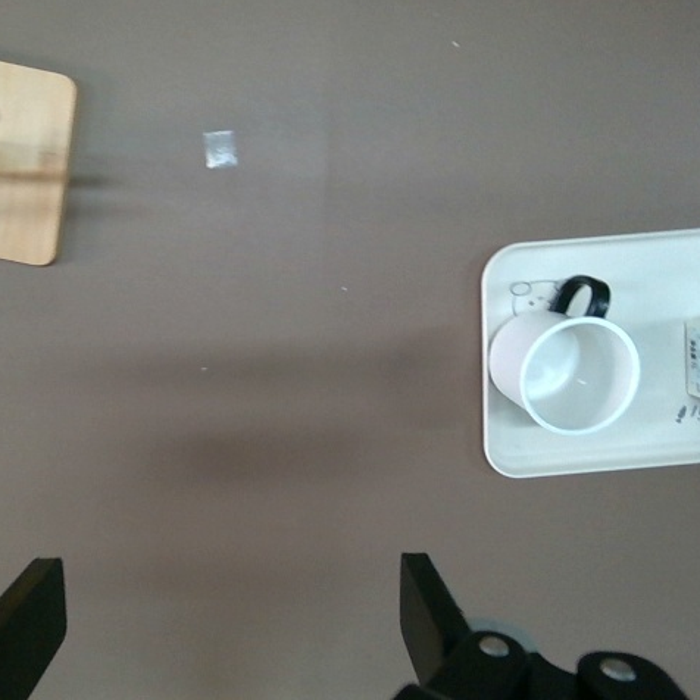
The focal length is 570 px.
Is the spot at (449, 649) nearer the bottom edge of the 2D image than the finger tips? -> Yes.
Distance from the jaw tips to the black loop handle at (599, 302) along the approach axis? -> 33.1cm.
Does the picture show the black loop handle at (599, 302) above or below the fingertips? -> Above.
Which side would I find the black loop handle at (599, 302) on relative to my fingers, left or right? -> Right.
